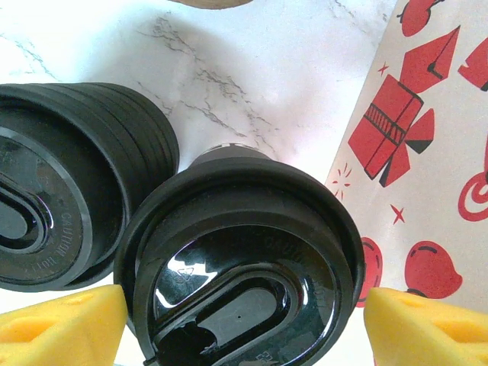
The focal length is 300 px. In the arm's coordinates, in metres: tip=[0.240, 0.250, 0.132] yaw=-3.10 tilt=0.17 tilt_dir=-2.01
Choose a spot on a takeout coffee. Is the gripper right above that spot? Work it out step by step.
Takeout coffee: pixel (244, 260)
Where the gripper would land: (245, 301)
Offset right in the picture ≈ -0.001 m
Offset up in the picture ≈ 0.018 m
Picture right, in the arm's axes = (cos(yaw), sin(yaw)) = (cos(-3.10), sin(-3.10)) = (-0.999, -0.042)
Picture up, in the arm's axes = (-sin(yaw), cos(yaw)) = (0.042, -0.999)
Move = offset right * picture right + offset up * picture up = -0.001 * (-0.999, -0.042) + 0.018 * (0.042, -0.999) = (0.002, -0.018) m
New position = tip + move = (0.240, 0.250) + (0.002, -0.018) = (0.242, 0.232) m
Distance to move = sqrt(0.002^2 + (-0.018)^2) = 0.018 m
Lined up (within 0.02 m)? 0.018 < 0.02, so yes
